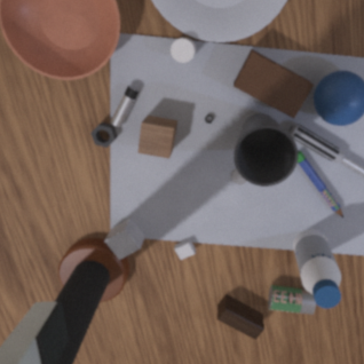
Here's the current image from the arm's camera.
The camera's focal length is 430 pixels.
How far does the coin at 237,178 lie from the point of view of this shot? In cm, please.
Roughly 54.1 centimetres from the viewpoint.
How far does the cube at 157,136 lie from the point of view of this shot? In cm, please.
Roughly 49.5 centimetres from the viewpoint.
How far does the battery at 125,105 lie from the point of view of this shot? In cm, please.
Roughly 50.9 centimetres from the viewpoint.
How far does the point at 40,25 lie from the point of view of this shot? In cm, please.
Roughly 49.5 centimetres from the viewpoint.
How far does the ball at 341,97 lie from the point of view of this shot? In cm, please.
Roughly 43.0 centimetres from the viewpoint.
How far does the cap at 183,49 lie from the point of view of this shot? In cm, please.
Roughly 46.4 centimetres from the viewpoint.
